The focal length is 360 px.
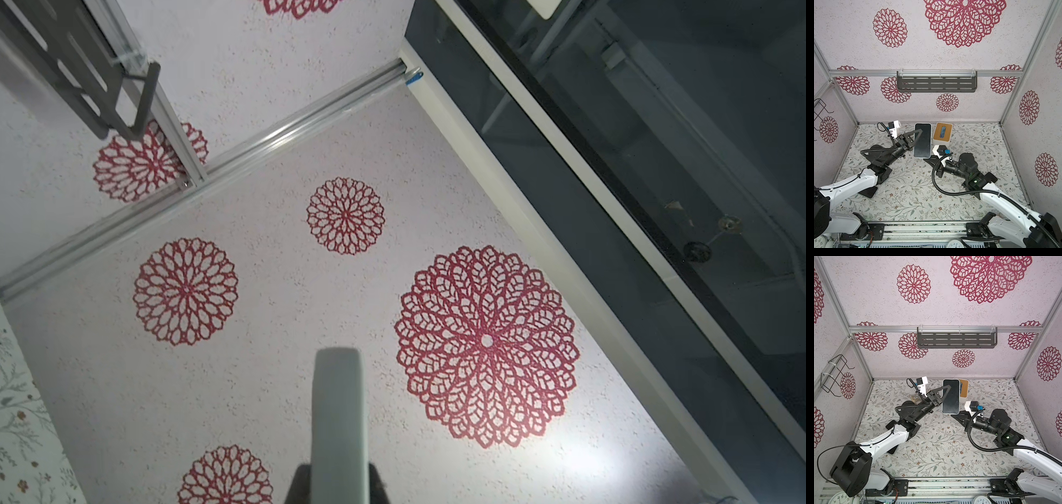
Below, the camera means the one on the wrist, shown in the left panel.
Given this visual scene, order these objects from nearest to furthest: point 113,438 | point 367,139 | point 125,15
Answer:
1. point 125,15
2. point 113,438
3. point 367,139

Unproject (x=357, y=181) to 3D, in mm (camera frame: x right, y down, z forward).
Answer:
(-110, -147, 816)

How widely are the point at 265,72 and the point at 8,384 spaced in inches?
25.03

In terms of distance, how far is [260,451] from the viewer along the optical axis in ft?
2.000

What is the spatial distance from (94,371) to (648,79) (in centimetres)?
257.3

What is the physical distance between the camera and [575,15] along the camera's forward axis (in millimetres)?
1968

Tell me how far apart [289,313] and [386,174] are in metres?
0.365

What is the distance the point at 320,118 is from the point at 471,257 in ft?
1.460

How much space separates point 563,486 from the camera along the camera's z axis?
0.728m

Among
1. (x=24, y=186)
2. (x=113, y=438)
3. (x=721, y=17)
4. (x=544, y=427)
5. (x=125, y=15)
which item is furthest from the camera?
(x=721, y=17)

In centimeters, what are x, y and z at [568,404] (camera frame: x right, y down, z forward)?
(32.0, 28.8, 77.8)

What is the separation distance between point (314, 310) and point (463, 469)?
402 mm

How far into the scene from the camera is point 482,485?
690mm

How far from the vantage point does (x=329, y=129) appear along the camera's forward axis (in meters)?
0.838

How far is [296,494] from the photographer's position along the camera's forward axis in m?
0.073

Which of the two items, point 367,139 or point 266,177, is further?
point 367,139

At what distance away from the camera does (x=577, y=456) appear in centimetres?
75.2

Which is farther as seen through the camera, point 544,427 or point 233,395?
point 544,427

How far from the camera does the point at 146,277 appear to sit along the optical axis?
64.4cm

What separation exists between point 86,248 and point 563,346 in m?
0.982

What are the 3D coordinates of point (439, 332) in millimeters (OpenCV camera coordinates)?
(66, 157, 758)

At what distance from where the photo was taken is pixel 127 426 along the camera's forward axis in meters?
0.563
